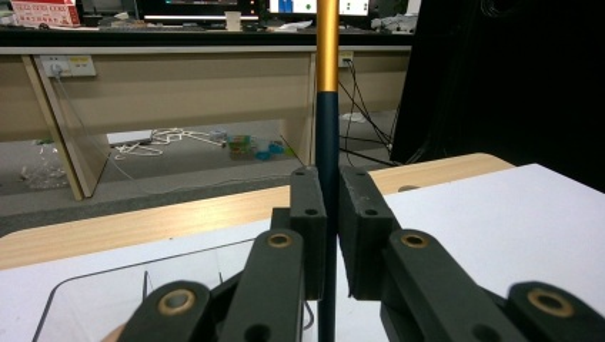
Depth-wise, of the surface at 116,43 and the box at pixel 107,285, the nearer is the box at pixel 107,285.
Depth-wise, of the surface at 131,56 and the surface at 62,194, the nearer is the surface at 131,56.
Depth-wise, of the surface at 63,36 and the surface at 353,164, the nearer is the surface at 63,36.
The estimated depth of the surface at 196,97 from the camera is 1.48 m.
Relative to the camera, the surface at 131,123 sits at a depth of 1.46 m.
